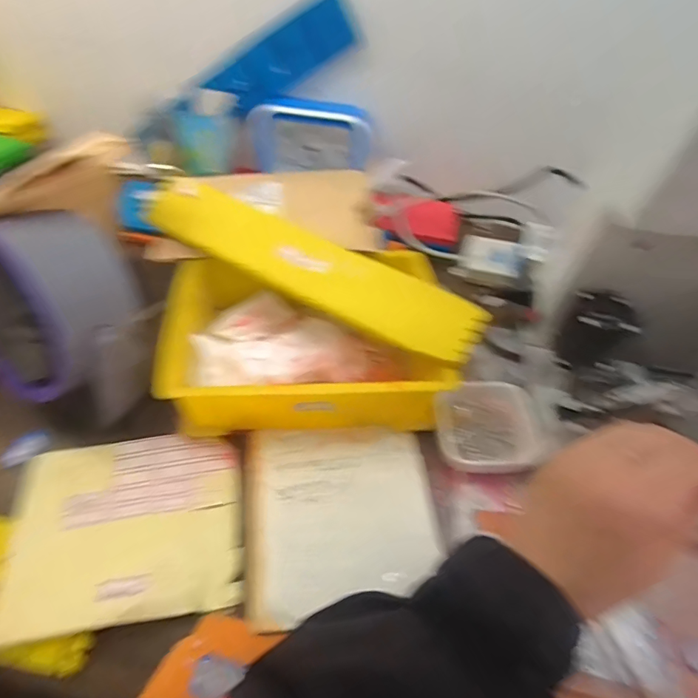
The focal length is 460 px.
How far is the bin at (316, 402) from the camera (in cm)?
43.5
